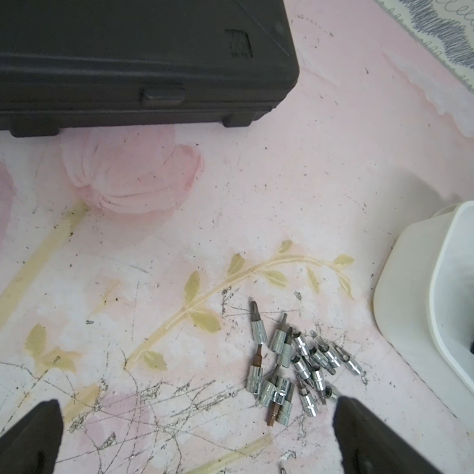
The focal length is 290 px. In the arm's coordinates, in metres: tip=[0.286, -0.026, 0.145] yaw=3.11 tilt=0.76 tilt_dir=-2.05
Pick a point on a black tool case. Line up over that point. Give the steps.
Black tool case: pixel (46, 65)
Where the gripper would land: (131, 362)
Gap right in the picture: about -0.063 m
Gap up in the picture: about 0.151 m
Picture right, in the arm's axes = (cos(yaw), sin(yaw)) = (cos(3.11), sin(3.11)) = (-1.000, 0.032)
Picture up, in the arm's axes = (-sin(yaw), cos(yaw)) = (-0.032, -1.000)
Move = gap right * picture right + gap up * picture up = -0.063 * (-1.000, 0.032) + 0.151 * (-0.032, -1.000) = (0.058, -0.153) m
New position = tip + move = (0.286, -0.026) + (0.058, -0.153) = (0.344, -0.179) m
Length of the move = sqrt(0.058^2 + (-0.153)^2) = 0.164 m
Lined up before the move (within 0.02 m)? 0.164 >= 0.02, so no
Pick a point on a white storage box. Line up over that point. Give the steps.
White storage box: pixel (458, 279)
Where the gripper would land: (131, 362)
Gap right in the picture: about 0.399 m
Gap up in the picture: about 0.072 m
Picture right, in the arm's axes = (cos(yaw), sin(yaw)) = (cos(3.11), sin(3.11)) = (-1.000, 0.032)
Picture up, in the arm's axes = (-sin(yaw), cos(yaw)) = (-0.032, -1.000)
Move = gap right * picture right + gap up * picture up = 0.399 * (-1.000, 0.032) + 0.072 * (-0.032, -1.000) = (-0.401, -0.059) m
New position = tip + move = (0.286, -0.026) + (-0.401, -0.059) = (-0.115, -0.085) m
Length of the move = sqrt((-0.401)^2 + (-0.059)^2) = 0.405 m
Lined up before the move (within 0.02 m)? 0.405 >= 0.02, so no
